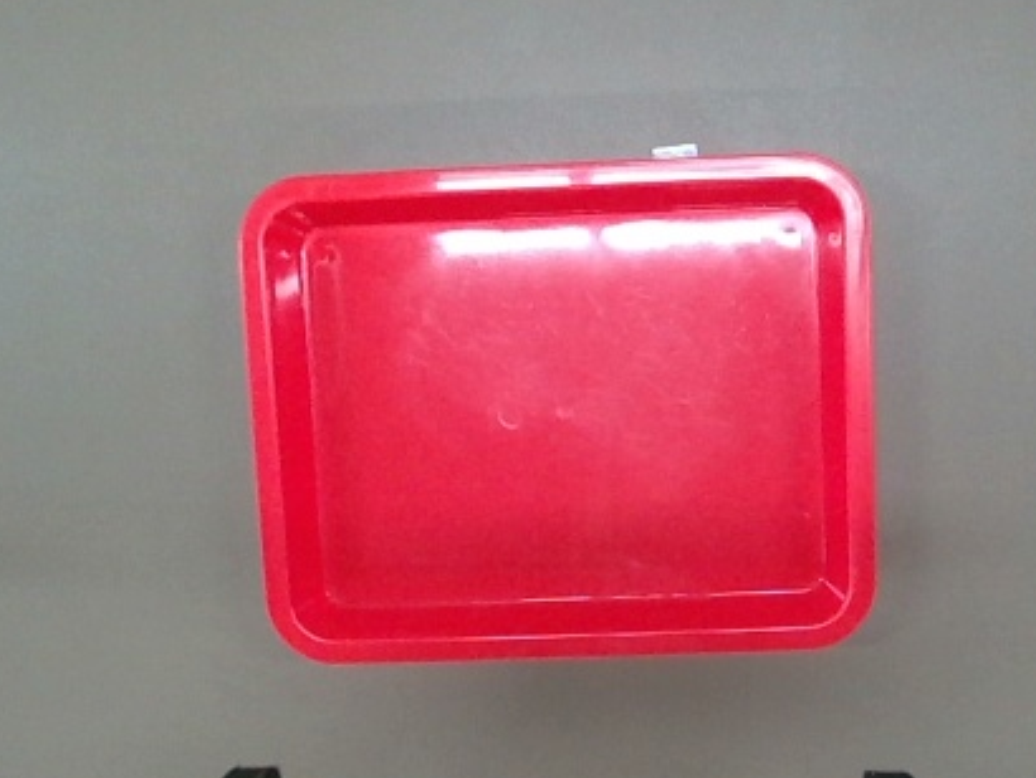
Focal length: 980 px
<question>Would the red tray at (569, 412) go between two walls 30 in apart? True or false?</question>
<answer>true</answer>
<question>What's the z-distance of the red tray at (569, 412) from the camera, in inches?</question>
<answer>around 22.1 in</answer>
